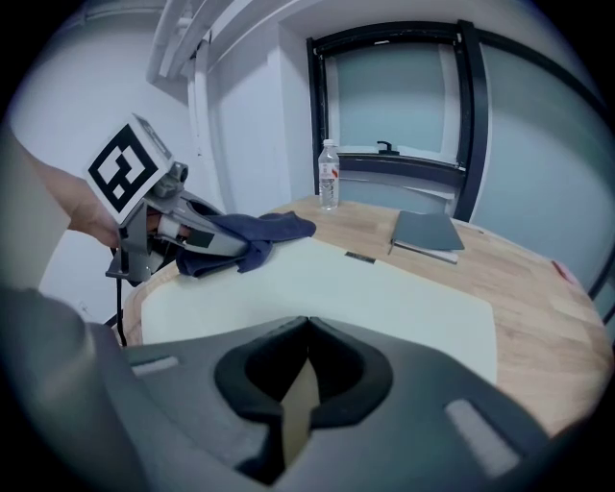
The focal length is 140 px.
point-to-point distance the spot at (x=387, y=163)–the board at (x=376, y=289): 85 centimetres
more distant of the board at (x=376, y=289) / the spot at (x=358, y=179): The spot at (x=358, y=179)
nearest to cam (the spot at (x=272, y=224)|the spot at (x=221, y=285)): The spot at (x=221, y=285)
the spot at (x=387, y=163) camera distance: 70 centimetres
